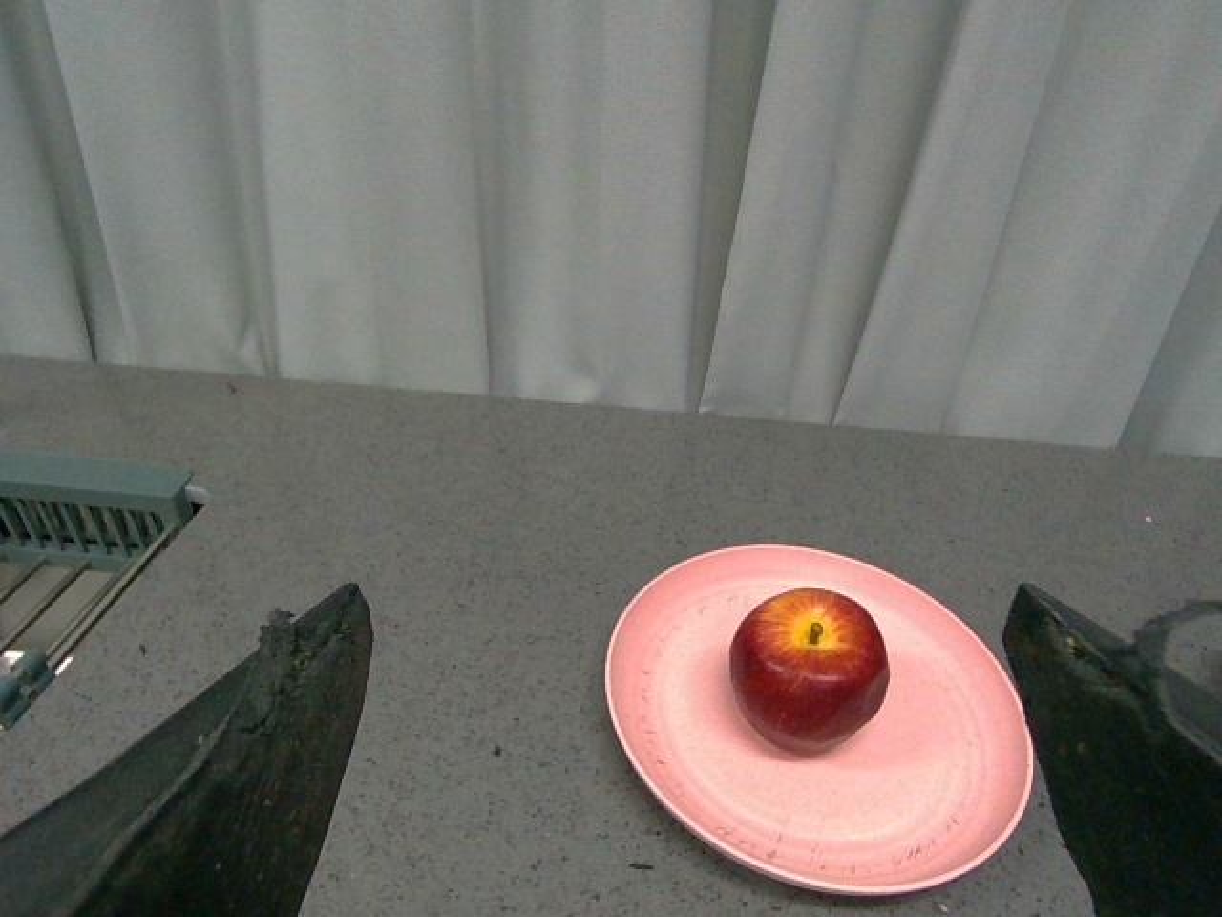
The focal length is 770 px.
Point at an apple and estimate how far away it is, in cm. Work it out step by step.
Position in the image: (806, 665)
Opposite edges: (775, 597), (845, 737)
Size in the image = sqrt((845 - 775)**2 + (737 - 597)**2) = 157 px
Physical size ~ 7.6 cm
Distance from the camera = focal length * physical size / size in the image = 770 * 7.6 / 157 = 37.3 cm
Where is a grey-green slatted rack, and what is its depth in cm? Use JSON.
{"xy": [86, 526], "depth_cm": 61.0}
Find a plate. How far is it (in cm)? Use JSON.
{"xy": [917, 767], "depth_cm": 40.1}
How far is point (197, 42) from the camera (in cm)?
60.2
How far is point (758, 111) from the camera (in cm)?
56.4
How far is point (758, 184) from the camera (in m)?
0.592
